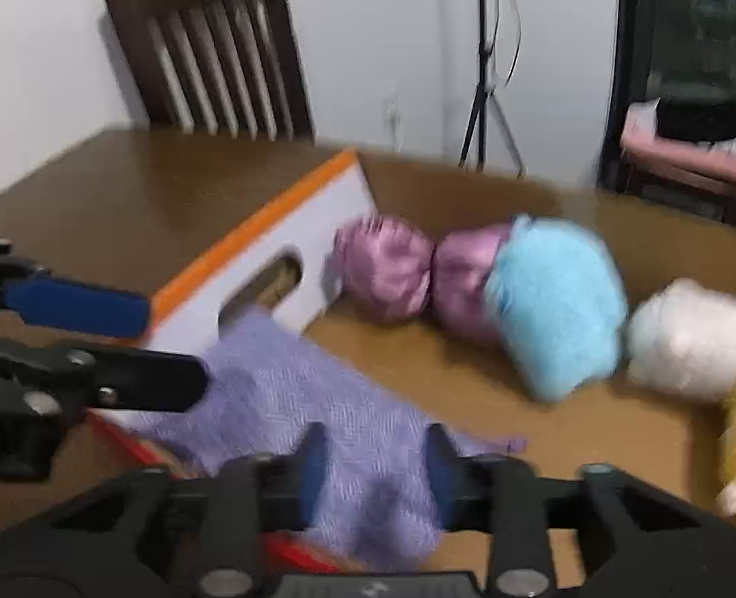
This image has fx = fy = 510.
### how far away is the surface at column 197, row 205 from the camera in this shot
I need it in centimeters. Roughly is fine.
43 centimeters.

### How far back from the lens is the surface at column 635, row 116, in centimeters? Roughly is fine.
124 centimeters.

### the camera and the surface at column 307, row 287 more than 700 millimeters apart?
No.

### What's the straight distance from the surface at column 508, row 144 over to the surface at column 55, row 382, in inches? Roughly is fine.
67 inches.

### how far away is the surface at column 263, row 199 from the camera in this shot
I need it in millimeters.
423 millimeters.

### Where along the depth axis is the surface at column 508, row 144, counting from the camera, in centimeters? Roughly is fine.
162 centimeters.

